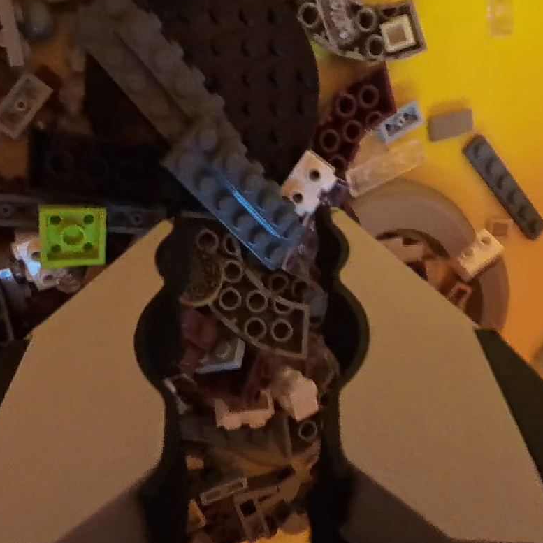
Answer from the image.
Measured from the camera, the spot at pixel (370, 467) is 7 cm away.
In the comparison between the spot at pixel (243, 40) and the spot at pixel (358, 197), the closer to the camera is the spot at pixel (243, 40).
The camera's distance to the spot at pixel (474, 528) comes out to 7 cm.
The range from the camera to the spot at pixel (89, 63) is 14 cm.
From where the picture was taken, the spot at pixel (379, 449) is about 7 cm away.
In this image, the depth of the spot at pixel (93, 247) is roughly 14 cm.
